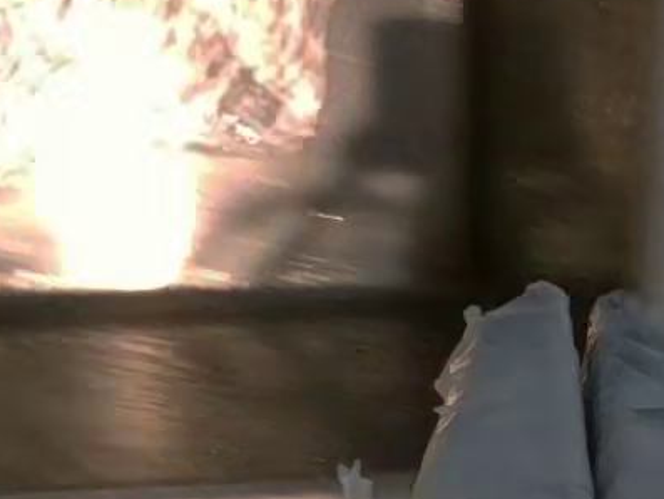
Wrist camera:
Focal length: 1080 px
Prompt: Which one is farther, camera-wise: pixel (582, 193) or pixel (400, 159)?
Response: Pixel (400, 159)

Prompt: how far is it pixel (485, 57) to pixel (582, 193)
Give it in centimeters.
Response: 12.9 cm

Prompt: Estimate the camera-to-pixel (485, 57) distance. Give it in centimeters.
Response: 44.4 cm

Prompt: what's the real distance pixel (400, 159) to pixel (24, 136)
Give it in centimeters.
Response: 16.2 cm

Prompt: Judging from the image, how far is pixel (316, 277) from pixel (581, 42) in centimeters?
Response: 20.8 cm

